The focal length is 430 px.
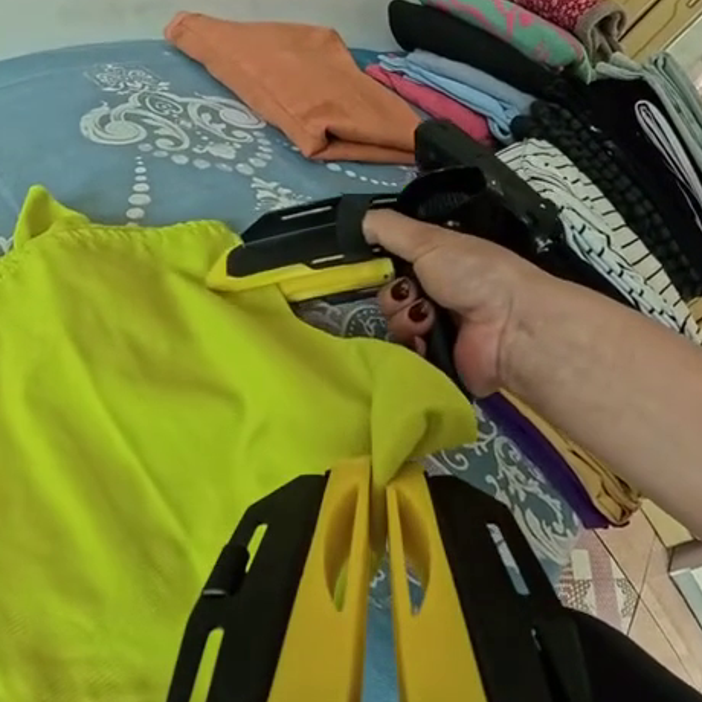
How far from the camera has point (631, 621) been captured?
111.1cm

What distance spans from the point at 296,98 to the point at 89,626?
0.706 metres

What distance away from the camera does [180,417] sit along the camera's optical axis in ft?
0.940

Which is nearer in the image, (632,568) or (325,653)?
(325,653)

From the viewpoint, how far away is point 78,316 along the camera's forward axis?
0.985 feet

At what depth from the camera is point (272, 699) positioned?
2.07 inches

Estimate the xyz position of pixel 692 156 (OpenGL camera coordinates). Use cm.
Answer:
(56.4, 38.5, -58.5)

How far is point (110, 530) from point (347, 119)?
0.638 m

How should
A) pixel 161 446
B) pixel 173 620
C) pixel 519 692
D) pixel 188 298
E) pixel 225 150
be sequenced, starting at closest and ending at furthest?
pixel 519 692, pixel 173 620, pixel 161 446, pixel 188 298, pixel 225 150

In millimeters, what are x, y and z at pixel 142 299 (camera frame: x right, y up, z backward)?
(-166, 48, -331)

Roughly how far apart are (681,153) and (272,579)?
875 mm

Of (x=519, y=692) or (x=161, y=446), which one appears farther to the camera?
(x=161, y=446)

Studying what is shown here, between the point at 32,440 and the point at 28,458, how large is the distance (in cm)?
1.3

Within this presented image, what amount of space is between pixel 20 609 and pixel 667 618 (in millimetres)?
2038

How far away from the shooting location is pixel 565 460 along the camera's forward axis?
0.436m

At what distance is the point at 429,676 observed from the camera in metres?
0.056

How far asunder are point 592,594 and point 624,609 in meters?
0.218

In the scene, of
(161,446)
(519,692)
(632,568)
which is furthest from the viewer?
(632,568)

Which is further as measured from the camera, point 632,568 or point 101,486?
point 632,568

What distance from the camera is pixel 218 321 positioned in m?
0.329

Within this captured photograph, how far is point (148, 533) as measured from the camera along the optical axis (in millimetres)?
238

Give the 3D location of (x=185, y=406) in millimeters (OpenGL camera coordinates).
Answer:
(-117, -35, -292)

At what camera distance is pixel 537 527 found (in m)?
0.395
